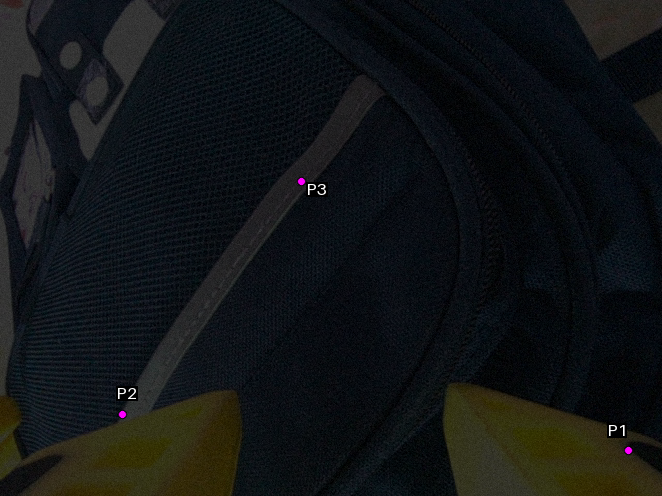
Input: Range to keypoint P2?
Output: about 5.5 inches
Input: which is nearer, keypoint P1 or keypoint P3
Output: keypoint P1
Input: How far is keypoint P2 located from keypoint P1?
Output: about 5.7 inches
